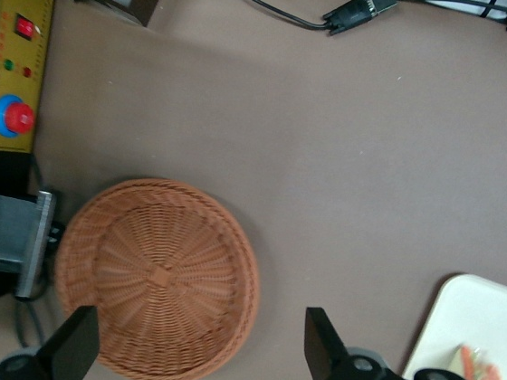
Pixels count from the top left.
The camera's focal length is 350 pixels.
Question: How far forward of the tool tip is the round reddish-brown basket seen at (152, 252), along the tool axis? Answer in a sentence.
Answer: The gripper's remaining advance to be level with the round reddish-brown basket seen at (152, 252) is 34.9 cm.

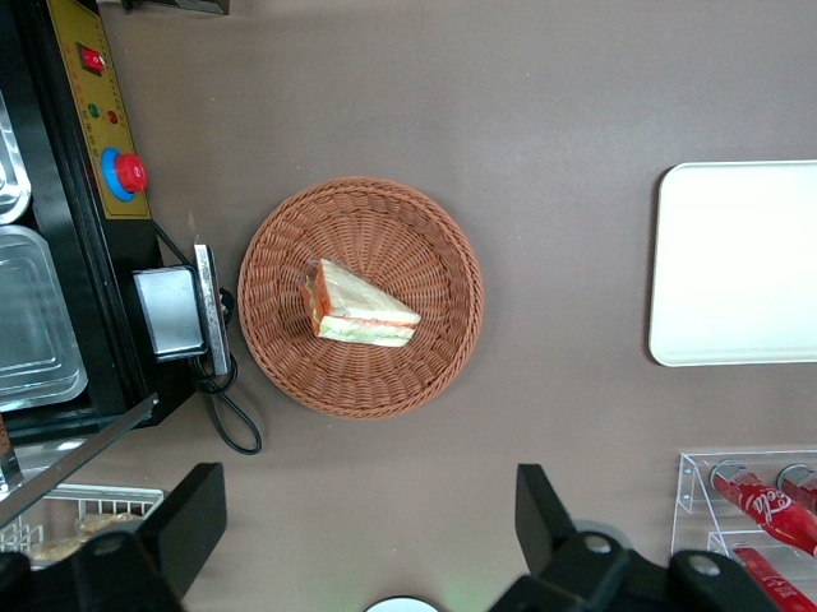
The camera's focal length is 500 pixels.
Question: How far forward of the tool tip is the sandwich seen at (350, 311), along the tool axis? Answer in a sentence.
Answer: The gripper's remaining advance to be level with the sandwich seen at (350, 311) is 36.8 cm.

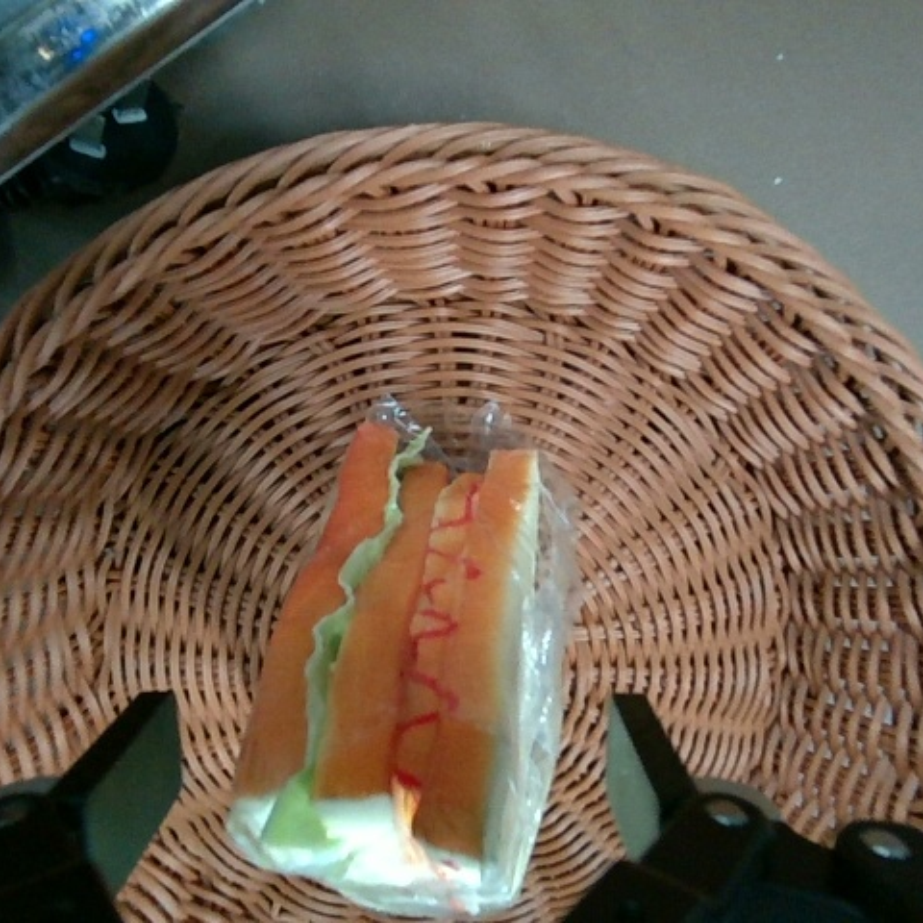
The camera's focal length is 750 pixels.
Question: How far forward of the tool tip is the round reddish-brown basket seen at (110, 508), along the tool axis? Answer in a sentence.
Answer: The gripper's remaining advance to be level with the round reddish-brown basket seen at (110, 508) is 6.2 cm.

